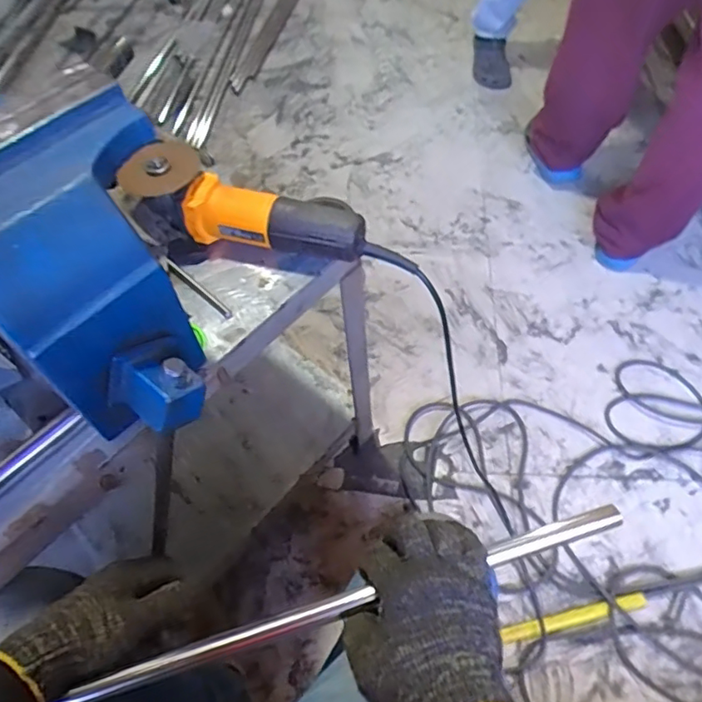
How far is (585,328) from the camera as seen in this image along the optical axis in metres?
1.193

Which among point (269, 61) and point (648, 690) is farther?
point (269, 61)

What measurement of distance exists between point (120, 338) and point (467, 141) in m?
1.282

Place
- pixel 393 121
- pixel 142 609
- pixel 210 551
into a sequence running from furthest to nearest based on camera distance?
pixel 393 121 > pixel 210 551 > pixel 142 609

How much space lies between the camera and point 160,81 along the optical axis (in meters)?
1.496

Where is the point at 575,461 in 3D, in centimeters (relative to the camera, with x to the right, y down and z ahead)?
(40.8, 20.0, 104.3)

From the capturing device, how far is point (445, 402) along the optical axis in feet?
3.624

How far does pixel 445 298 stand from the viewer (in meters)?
1.248

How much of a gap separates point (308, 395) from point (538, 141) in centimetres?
85.6

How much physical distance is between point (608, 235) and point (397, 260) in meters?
0.793

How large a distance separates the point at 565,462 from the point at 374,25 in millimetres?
1414

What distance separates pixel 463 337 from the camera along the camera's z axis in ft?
3.924

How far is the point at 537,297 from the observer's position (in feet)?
4.060

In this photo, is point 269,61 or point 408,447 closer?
point 408,447

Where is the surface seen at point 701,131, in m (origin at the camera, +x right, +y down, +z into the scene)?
(0.623, -0.390, 1.023)

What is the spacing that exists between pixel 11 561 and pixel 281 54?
1459 millimetres

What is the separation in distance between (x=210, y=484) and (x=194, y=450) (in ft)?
0.227

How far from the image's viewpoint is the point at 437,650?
1.306ft

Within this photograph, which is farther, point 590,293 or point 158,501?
point 590,293

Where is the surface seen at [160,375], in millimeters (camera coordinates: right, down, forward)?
(-145, 19, 437)

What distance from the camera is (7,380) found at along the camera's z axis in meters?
0.556

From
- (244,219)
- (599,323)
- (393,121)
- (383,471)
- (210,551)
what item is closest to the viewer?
(244,219)

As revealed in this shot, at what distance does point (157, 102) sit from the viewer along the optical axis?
1.518 meters
